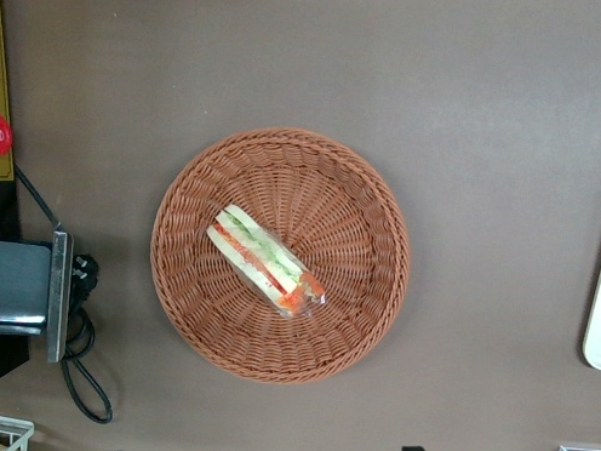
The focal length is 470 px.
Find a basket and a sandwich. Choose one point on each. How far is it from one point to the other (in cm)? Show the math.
Basket: at (362, 192), depth ~ 53.2 cm
Sandwich: at (263, 260), depth ~ 48.6 cm
Offset across the image ~ 13.3 cm
Depth offset = 53.2 - 48.6 = 4.6 cm
Distance = sqrt(offset across the image**2 + depth offset**2) = sqrt(13.3**2 + 4.6**2) = 14.1 cm
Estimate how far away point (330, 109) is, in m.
0.542
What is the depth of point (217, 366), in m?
0.564
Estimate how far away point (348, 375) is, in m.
0.623
